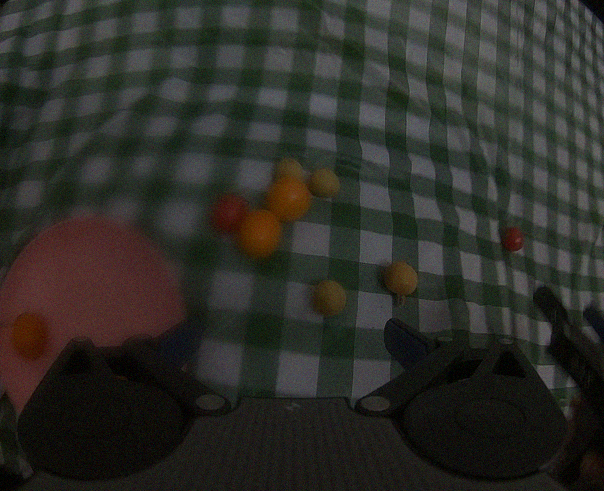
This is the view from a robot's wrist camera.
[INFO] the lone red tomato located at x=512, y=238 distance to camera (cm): 27.0
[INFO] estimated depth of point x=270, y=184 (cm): 25.9
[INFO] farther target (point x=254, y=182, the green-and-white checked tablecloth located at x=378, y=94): green-and-white checked tablecloth located at x=378, y=94
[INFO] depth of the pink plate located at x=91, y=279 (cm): 18.8
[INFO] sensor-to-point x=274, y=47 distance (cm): 28.0
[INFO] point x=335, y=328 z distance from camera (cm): 21.5
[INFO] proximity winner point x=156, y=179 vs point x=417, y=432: point x=417, y=432
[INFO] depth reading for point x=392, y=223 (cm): 26.0
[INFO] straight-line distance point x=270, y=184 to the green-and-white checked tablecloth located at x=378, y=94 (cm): 18.5
